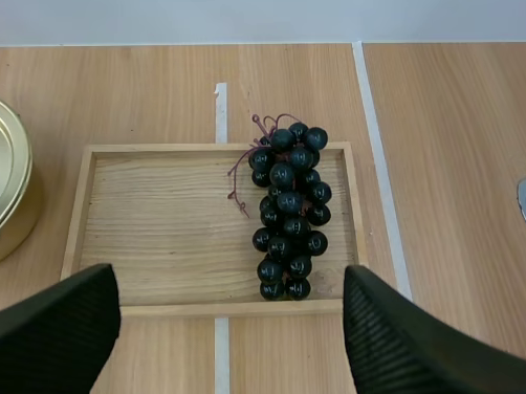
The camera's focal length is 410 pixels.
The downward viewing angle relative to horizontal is 68°.
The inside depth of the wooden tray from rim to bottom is 15 mm.
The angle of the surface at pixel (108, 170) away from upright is 87°.
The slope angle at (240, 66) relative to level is 0°.
